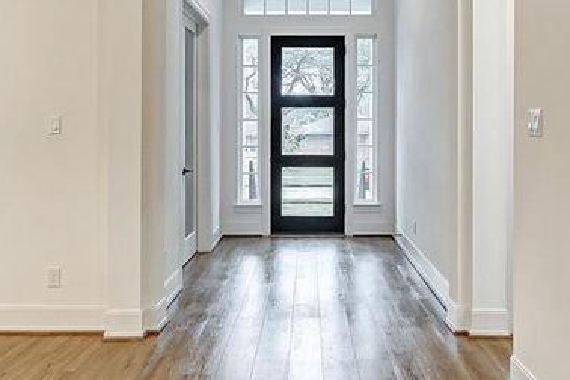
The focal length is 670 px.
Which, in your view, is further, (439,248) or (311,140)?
(311,140)

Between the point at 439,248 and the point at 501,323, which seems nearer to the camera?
the point at 501,323

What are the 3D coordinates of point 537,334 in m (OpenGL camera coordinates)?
(1.02, -0.57, -2.71)

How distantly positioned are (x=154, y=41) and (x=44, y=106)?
0.73 meters

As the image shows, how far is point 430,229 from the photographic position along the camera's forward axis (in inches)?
196

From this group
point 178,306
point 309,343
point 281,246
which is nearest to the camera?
point 309,343

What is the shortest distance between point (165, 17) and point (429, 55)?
2006mm

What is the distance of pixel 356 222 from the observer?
23.5 ft

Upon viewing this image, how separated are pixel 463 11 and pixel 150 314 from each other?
2.46 meters

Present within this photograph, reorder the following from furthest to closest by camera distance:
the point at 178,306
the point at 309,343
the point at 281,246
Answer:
1. the point at 281,246
2. the point at 178,306
3. the point at 309,343

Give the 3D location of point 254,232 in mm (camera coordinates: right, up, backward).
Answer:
(-316, -438, -7185)

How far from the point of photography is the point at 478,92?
3653 millimetres

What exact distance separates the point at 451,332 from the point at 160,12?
247cm

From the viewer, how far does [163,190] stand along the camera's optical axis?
3955 millimetres

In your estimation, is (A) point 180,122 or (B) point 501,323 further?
(A) point 180,122

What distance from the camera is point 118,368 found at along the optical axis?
3346 mm

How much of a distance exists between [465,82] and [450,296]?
1251 mm

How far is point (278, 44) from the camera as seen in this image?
7.10 metres

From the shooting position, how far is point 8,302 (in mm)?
3957

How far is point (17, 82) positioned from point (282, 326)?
207cm

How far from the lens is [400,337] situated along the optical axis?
374 centimetres

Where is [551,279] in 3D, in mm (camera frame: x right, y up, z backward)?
(1020, -337, -2554)

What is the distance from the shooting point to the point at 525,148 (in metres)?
2.85
